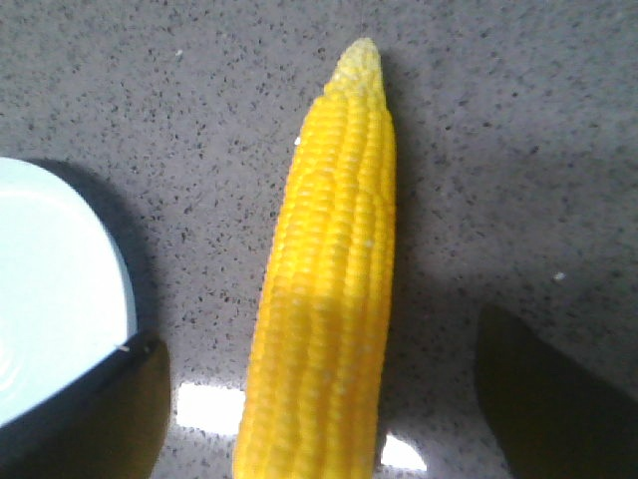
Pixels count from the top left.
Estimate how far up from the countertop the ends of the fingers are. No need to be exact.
92 millimetres
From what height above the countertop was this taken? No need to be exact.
211 millimetres
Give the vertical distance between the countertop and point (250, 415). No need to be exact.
44 millimetres
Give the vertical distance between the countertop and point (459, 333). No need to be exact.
0 millimetres
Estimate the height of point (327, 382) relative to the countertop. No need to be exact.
48 millimetres
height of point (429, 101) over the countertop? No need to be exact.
0 millimetres
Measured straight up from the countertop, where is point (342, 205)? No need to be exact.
45 millimetres
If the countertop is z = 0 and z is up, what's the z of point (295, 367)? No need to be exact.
49 millimetres
